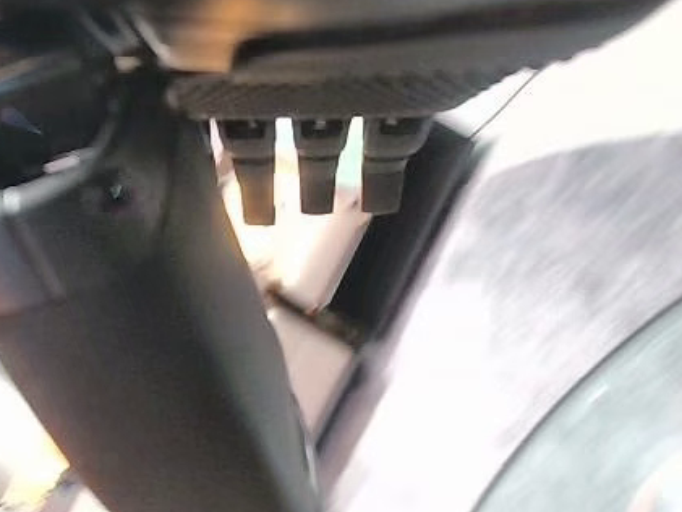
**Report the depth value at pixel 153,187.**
Approx. 6 cm

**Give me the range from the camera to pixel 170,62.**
Approx. 5 cm

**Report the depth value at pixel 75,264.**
Approx. 5 cm

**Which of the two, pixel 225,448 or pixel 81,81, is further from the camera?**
Pixel 225,448

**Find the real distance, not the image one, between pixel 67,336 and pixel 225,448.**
Approx. 4 cm

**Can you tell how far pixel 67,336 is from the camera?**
Approx. 6 cm

